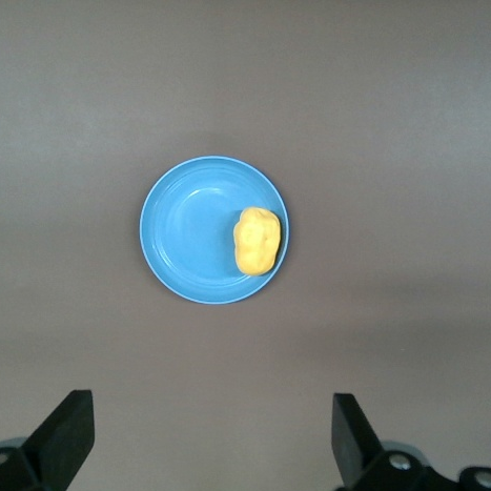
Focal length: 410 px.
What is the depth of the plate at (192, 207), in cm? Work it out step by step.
True size: about 20.1 cm
Opposite edges: (140, 229), (288, 229)
Size in the image = 288 - 140 = 148 px
Distance = focal length * true size / size in the image = 410 * 20.1 / 148 = 55.7 cm
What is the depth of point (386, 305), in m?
0.58
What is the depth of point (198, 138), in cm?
54.8
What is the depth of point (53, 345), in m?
0.59
